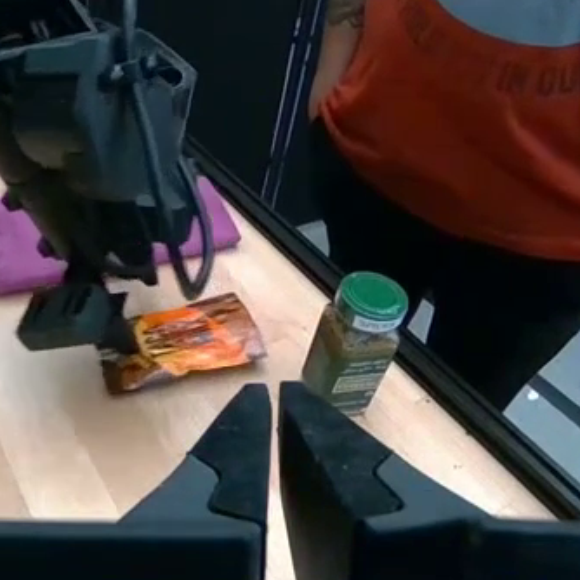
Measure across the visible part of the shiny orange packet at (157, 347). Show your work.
Actual span ~ 12.2 cm
Edge pixels: (102, 362), (253, 324)
Apparent span = sqrt((253 - 102)**2 + (362 - 324)**2) = 156 px
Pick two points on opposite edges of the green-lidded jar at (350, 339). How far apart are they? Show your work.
Actual span ~ 5.2 cm
Edge pixels: (318, 328), (394, 354)
Apparent span = sqrt((394 - 318)**2 + (354 - 328)**2) = 80 px
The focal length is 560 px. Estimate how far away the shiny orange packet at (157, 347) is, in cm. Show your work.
Depth = focal length * actual span / apparent span = 560 * 12.2 / 156 = 43.8 cm
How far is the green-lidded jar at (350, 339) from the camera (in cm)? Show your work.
Depth = focal length * actual span / apparent span = 560 * 5.2 / 80 = 36.4 cm
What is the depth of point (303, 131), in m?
1.721
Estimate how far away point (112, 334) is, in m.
0.398
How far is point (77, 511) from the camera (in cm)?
34.2
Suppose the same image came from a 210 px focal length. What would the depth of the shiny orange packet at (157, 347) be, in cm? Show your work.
Depth = focal length * actual span / apparent span = 210 * 12.2 / 156 = 16.4 cm
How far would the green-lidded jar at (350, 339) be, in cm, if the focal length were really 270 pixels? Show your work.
Depth = focal length * actual span / apparent span = 270 * 5.2 / 80 = 17.6 cm
